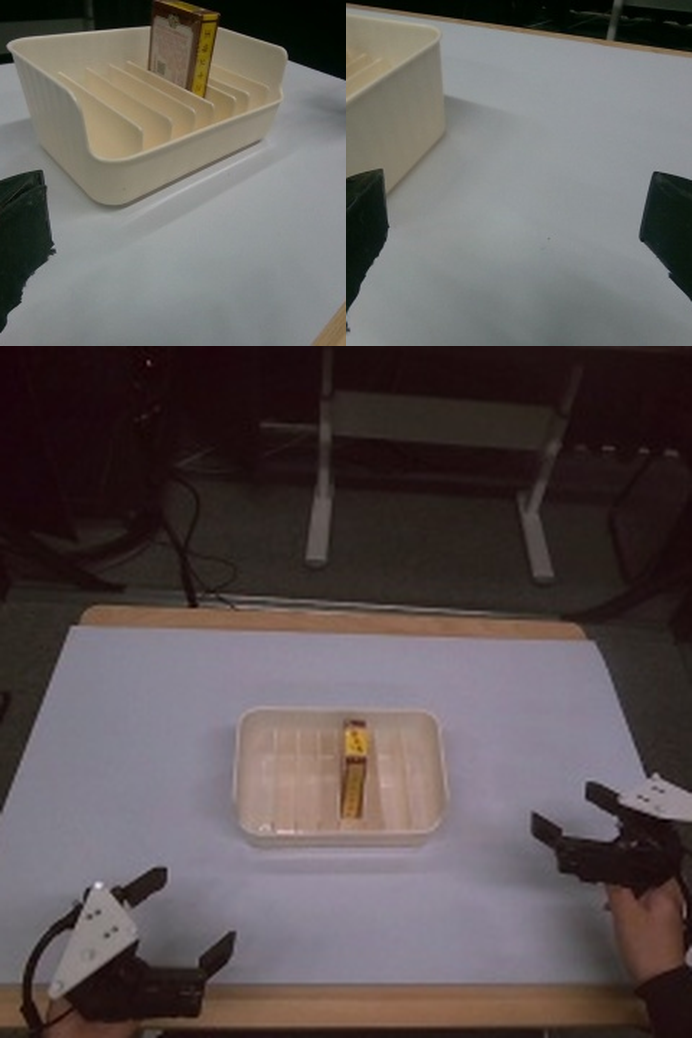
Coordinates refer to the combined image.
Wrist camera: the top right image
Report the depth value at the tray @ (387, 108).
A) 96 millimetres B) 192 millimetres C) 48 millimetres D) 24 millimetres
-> B
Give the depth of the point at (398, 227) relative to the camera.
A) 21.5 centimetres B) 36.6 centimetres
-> A
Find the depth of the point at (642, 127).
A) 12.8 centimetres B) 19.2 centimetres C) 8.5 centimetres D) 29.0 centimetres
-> D
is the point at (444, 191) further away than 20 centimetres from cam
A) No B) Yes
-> B
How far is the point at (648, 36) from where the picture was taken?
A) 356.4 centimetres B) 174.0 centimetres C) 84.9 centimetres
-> B
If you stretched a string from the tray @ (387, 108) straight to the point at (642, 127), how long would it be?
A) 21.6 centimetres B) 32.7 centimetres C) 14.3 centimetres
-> A
